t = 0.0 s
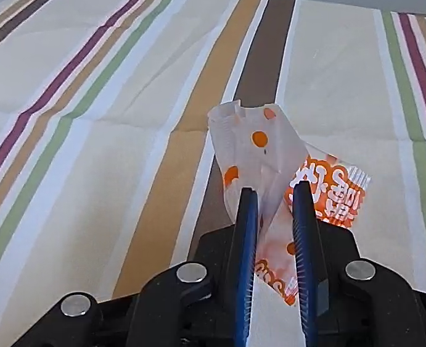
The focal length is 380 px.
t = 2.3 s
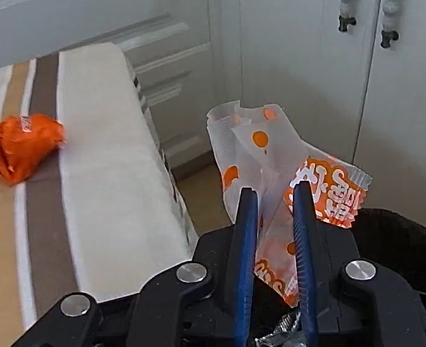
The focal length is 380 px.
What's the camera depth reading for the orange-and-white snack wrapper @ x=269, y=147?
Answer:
0.153 m.
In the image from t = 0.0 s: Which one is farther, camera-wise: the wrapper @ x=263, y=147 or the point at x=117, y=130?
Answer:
The point at x=117, y=130.
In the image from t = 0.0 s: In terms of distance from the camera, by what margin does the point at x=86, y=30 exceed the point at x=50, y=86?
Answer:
0.061 m.
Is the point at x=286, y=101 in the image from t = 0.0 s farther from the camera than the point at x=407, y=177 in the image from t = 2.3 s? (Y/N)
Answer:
N.
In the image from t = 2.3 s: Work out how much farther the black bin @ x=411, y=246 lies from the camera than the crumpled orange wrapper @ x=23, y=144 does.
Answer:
0.159 m.
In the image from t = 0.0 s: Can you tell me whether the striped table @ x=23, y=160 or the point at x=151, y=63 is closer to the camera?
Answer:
The striped table @ x=23, y=160.
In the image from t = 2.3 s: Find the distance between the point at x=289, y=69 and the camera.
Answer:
0.691 m.
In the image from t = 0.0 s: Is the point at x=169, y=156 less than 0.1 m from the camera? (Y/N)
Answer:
N.
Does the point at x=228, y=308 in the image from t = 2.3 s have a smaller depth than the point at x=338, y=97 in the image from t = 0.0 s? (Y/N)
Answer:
Y.
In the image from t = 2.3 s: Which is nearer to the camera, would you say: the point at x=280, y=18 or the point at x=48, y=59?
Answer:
The point at x=48, y=59.
